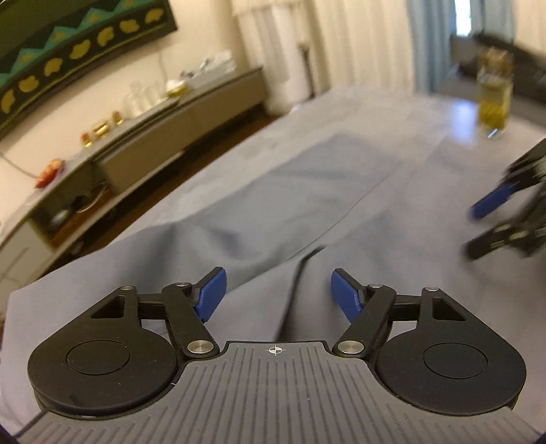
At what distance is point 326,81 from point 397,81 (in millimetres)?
616

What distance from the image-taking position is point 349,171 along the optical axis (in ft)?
1.083

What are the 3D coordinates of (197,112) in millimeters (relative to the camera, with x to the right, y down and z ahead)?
(-467, -604, 1332)

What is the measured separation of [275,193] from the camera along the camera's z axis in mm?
318

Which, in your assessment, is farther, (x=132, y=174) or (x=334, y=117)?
(x=132, y=174)

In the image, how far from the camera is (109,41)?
0.966m

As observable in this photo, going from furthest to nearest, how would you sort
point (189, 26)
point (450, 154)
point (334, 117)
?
point (189, 26), point (334, 117), point (450, 154)

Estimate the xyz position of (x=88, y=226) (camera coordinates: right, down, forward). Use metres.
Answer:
(-1.017, 0.050, 1.085)

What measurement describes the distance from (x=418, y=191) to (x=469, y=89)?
33.36 inches

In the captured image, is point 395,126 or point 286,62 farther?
point 286,62

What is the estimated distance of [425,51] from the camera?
3.804 feet

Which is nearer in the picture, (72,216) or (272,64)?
(72,216)

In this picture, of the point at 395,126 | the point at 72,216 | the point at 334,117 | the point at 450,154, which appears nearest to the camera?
the point at 450,154

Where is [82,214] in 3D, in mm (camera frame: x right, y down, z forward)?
(-1048, -13, 1070)

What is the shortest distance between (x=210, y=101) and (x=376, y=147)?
1278 mm

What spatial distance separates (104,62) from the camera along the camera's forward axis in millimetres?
1026

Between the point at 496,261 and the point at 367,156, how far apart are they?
0.233m

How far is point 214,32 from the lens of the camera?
4.942 feet

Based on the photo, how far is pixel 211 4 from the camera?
1373 mm

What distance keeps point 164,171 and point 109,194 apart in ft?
1.347

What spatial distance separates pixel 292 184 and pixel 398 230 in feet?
0.482

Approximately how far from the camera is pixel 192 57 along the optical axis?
4.889 feet

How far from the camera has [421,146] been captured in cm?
34.8
